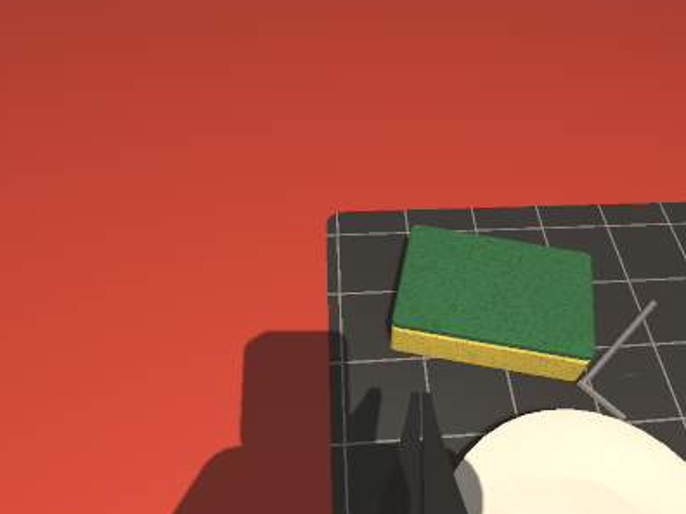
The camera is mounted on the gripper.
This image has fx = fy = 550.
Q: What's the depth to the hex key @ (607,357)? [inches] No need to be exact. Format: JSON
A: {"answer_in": 11}
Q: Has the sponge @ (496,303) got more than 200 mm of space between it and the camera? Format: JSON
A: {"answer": true}
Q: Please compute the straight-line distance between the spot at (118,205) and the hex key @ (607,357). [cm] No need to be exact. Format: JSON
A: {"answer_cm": 32}
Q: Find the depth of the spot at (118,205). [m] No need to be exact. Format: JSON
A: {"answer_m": 0.38}
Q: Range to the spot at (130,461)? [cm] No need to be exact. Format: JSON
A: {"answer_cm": 27}
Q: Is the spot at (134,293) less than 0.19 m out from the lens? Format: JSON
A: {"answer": false}
